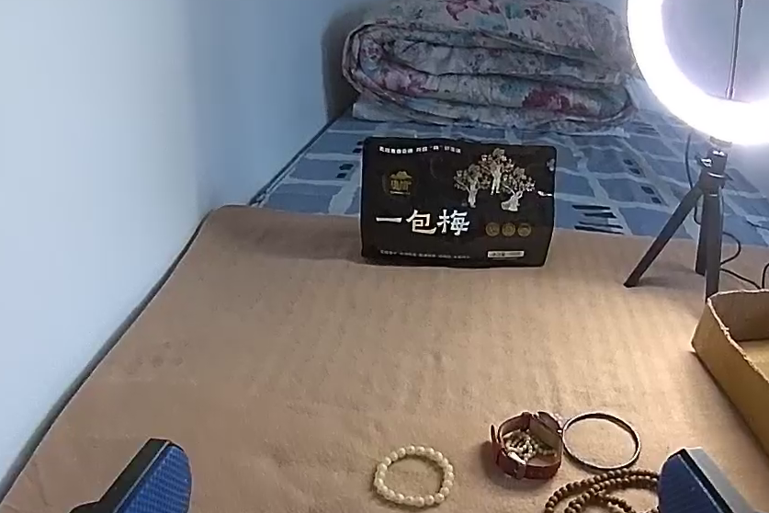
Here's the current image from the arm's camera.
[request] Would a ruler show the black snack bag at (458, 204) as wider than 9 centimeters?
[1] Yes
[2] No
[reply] [1]
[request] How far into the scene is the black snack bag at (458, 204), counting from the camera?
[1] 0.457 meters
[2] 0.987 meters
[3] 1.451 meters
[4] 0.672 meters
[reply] [4]
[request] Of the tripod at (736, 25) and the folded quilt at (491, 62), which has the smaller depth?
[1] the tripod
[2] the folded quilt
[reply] [1]
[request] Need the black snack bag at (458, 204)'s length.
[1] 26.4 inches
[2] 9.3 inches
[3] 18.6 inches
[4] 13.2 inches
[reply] [2]
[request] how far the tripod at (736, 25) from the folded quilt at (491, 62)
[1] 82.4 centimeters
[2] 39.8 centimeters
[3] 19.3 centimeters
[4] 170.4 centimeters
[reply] [1]
